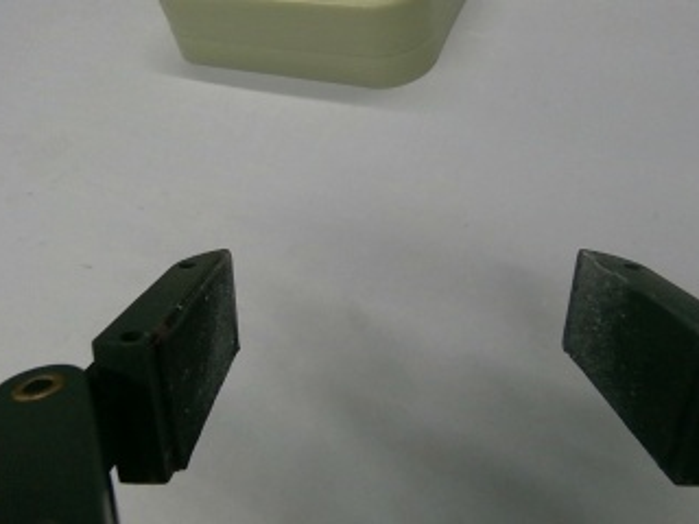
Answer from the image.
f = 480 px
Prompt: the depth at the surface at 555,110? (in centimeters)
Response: approx. 16.5 centimeters

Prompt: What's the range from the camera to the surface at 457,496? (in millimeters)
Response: approx. 109 millimeters

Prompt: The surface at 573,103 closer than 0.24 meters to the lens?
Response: yes

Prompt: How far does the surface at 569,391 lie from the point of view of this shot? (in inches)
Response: approx. 4.6 inches

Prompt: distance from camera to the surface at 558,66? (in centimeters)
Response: approx. 17.6 centimeters

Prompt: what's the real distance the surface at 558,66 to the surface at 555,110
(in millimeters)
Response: approx. 24 millimeters

